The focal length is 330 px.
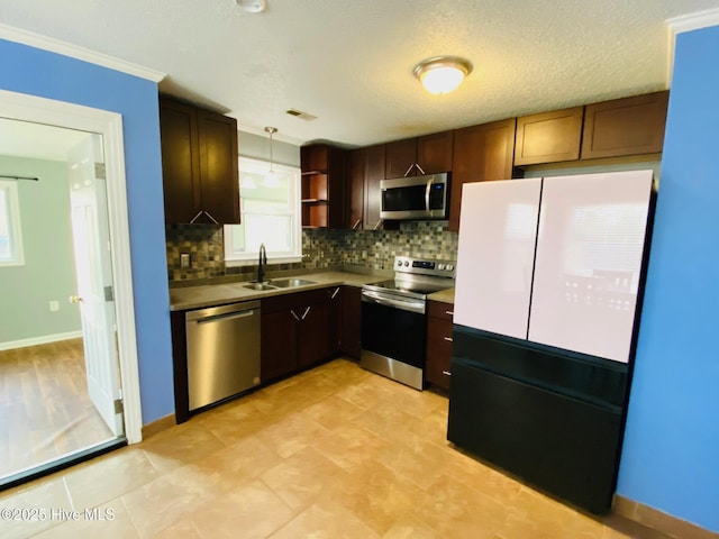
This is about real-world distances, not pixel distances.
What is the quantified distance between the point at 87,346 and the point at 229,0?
8.71 ft

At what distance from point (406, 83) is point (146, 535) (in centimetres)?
286

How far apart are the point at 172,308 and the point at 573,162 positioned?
326cm

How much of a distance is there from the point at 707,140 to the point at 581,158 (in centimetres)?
97

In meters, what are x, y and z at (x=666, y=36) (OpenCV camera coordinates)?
(1.48, -1.12, 1.56)

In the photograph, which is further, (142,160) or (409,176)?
(409,176)

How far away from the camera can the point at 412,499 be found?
1.81 metres

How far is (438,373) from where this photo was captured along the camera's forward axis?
288 cm

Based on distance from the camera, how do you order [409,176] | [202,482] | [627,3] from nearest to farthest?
[627,3]
[202,482]
[409,176]

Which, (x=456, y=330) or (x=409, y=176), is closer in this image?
(x=456, y=330)

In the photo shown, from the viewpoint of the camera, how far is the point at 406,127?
303 cm

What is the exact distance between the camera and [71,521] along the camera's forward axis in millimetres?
1607

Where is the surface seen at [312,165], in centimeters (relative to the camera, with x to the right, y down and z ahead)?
(-54, -120, 377)

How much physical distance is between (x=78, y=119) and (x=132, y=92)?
13.6 inches

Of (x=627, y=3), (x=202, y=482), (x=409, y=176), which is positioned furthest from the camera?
(x=409, y=176)

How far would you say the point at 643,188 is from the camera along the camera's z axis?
1480 mm

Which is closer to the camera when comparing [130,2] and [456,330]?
[130,2]

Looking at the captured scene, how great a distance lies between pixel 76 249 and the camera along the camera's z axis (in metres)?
2.49

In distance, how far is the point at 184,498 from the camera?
1.76 meters

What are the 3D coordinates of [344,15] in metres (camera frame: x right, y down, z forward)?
(-0.07, -1.14, 1.46)

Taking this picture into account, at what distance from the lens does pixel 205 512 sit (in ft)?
5.50

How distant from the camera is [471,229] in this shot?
80.7 inches

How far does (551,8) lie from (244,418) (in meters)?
3.07
